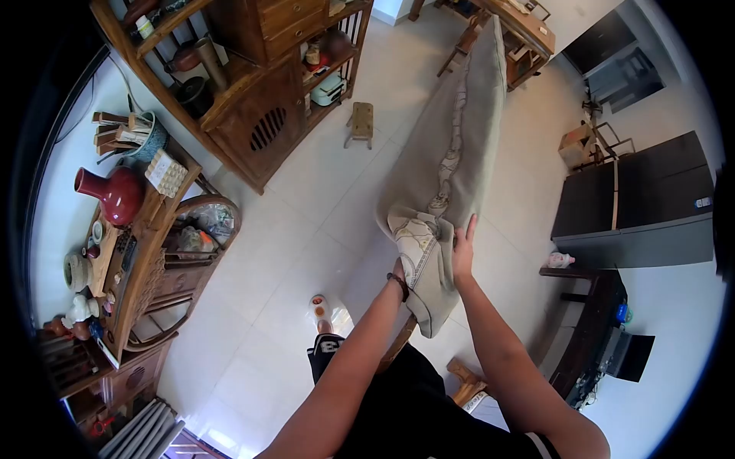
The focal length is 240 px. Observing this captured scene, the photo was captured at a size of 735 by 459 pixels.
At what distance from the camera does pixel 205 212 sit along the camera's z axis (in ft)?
3.580

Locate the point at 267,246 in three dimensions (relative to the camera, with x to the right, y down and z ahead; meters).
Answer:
(-0.656, 0.138, 1.358)

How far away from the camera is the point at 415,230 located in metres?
0.603

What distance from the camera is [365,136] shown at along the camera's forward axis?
130.0cm

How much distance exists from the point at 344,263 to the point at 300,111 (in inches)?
35.61

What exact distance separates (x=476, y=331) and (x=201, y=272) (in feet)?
4.646

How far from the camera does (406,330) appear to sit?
0.539 metres

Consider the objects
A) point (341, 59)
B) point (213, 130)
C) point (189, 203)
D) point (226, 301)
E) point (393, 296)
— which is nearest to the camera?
point (393, 296)

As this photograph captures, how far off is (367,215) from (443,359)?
1.185m

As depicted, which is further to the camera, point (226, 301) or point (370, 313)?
point (226, 301)

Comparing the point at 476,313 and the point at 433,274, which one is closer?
the point at 476,313

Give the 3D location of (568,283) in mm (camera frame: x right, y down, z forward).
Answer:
(1712, 518, 1484)

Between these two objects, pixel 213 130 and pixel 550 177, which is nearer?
pixel 213 130

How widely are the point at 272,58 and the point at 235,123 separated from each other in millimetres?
271

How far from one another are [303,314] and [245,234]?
2.027 feet

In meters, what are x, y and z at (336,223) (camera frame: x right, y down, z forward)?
(-0.227, -0.003, 1.451)

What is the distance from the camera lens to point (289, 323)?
1288mm

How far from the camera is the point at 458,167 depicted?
76.3cm

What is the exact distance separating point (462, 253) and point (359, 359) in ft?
1.147

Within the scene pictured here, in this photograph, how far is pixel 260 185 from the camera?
1.259m

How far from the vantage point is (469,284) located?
50.4 centimetres

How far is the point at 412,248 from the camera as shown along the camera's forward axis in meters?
0.544

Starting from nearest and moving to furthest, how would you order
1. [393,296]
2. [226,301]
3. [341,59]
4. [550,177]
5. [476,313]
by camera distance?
[476,313]
[393,296]
[341,59]
[226,301]
[550,177]
